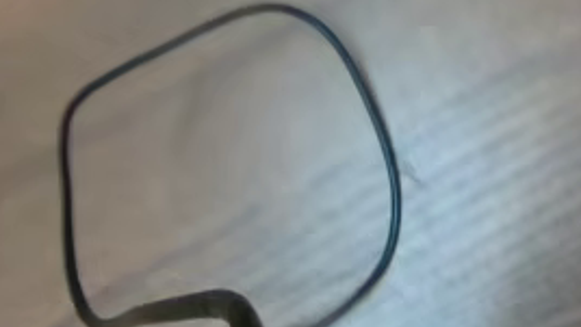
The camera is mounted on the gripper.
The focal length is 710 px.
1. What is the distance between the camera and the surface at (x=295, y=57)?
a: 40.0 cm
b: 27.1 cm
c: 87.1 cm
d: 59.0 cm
a
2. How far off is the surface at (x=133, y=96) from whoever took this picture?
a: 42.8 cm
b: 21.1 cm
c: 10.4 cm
a
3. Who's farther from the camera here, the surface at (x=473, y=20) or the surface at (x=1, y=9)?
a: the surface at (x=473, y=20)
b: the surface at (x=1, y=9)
b
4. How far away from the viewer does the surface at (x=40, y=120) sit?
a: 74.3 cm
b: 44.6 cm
b
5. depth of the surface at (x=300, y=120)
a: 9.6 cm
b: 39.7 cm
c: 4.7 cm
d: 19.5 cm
b
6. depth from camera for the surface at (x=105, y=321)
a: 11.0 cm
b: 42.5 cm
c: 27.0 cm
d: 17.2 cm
b
